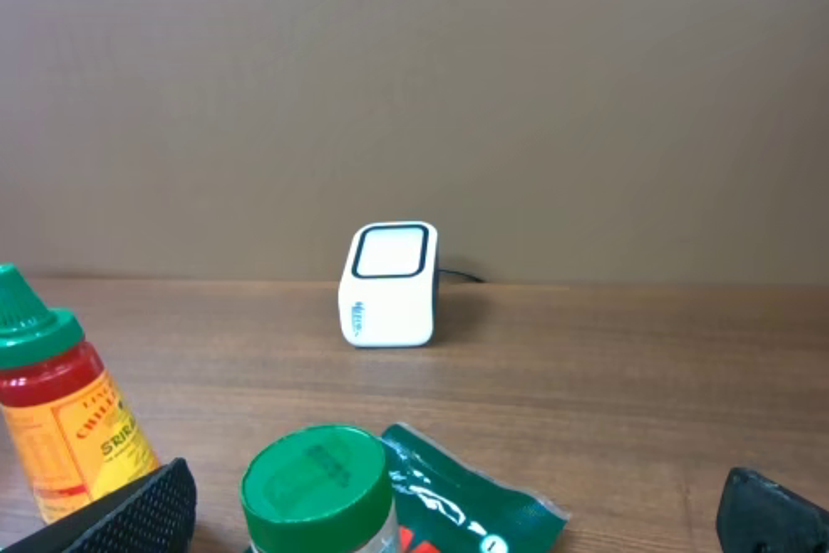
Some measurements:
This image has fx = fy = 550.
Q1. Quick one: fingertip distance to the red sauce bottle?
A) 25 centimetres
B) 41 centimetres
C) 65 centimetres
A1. A

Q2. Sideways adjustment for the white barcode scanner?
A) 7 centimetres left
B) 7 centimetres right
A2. A

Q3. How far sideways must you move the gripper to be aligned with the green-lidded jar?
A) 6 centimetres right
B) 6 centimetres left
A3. B

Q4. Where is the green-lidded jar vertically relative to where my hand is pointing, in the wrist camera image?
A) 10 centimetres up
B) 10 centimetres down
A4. B

